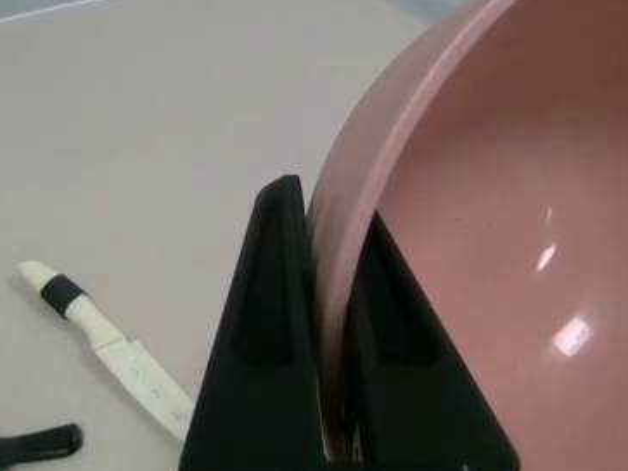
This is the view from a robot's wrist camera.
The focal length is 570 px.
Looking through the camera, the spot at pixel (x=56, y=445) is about 331 mm away.
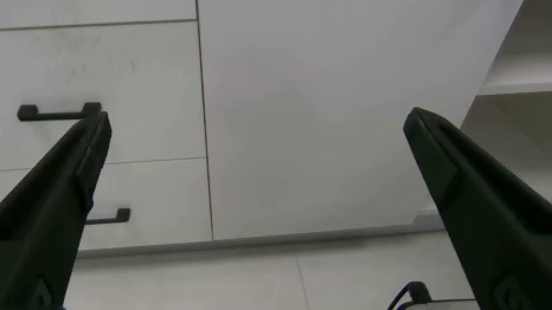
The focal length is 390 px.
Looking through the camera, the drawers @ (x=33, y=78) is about 447 mm away.
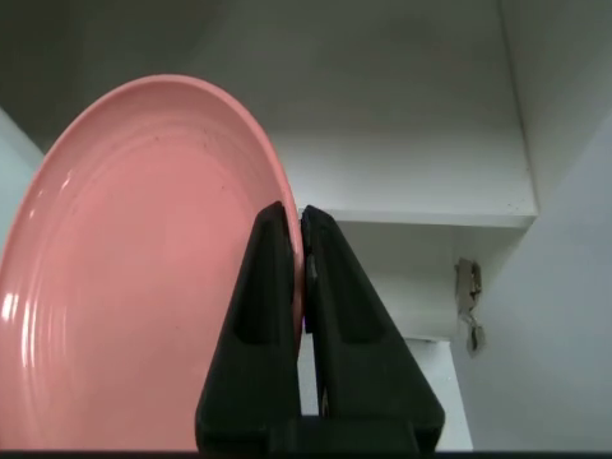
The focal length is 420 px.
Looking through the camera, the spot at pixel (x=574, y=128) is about 252 mm away.
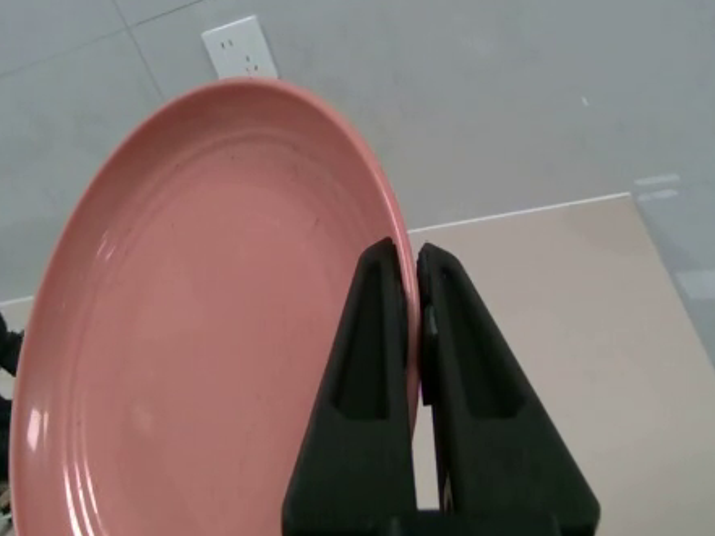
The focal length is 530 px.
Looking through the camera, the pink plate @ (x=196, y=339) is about 167 mm away.
